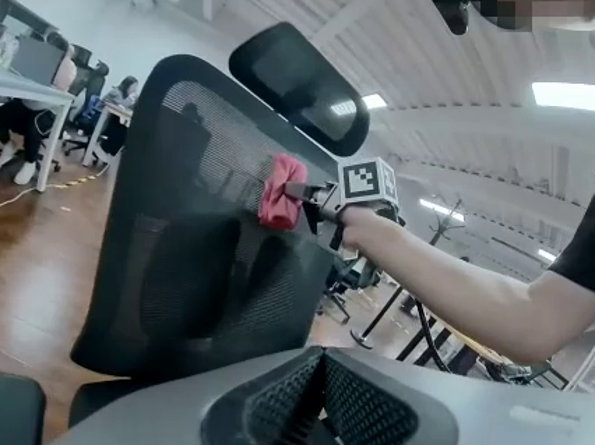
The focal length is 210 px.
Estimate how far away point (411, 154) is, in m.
3.872
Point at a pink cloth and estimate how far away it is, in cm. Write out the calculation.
Pixel: (278, 209)
Edge pixels: (274, 227), (292, 158)
Size in pixels = sqrt((292 - 274)^2 + (227 - 158)^2) = 71 px
Physical size ≈ 13.1 cm
Distance = focal length * physical size / size in pixels = 210 * 13.1 / 71 = 38.7 cm
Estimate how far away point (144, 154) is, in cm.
21.5
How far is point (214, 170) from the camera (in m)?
0.286
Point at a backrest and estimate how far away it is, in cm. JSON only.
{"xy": [197, 289], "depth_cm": 29.4}
